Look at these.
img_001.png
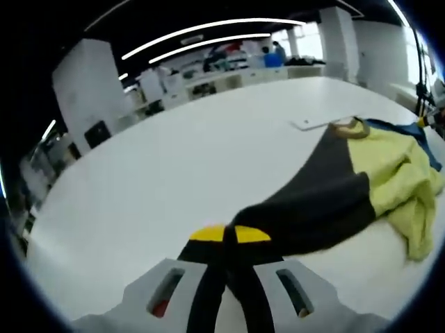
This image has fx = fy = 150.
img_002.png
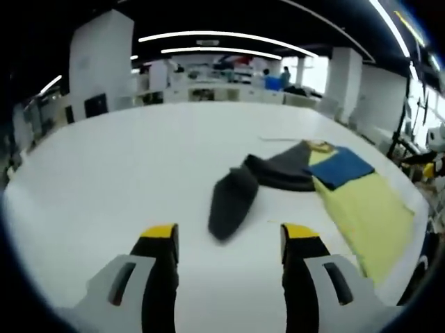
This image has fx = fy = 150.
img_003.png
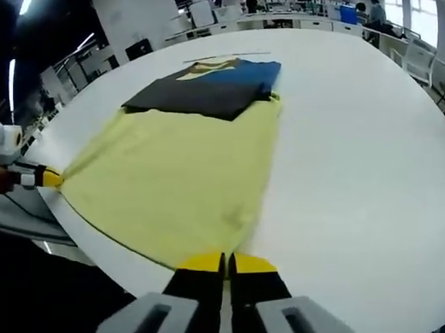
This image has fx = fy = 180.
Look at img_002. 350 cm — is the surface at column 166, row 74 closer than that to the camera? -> yes
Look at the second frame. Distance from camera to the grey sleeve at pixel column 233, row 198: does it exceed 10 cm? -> yes
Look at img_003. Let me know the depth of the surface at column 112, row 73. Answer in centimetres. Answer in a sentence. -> Its depth is about 112.1 cm.
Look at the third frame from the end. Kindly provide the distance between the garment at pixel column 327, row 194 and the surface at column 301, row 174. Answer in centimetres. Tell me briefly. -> Around 5.2 cm.
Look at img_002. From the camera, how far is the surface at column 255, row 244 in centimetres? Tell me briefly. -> Approximately 16.9 cm.
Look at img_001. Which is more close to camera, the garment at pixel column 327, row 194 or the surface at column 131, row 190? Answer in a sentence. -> The garment at pixel column 327, row 194 is nearer the lens.
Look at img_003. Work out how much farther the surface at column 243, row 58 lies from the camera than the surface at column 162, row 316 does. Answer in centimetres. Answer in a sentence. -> It's 36.8 cm deeper.
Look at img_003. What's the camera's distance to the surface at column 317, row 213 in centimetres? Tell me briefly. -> 12.4 cm from the camera.
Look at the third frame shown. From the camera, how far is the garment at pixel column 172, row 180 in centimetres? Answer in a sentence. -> I'd say 17.4 cm.
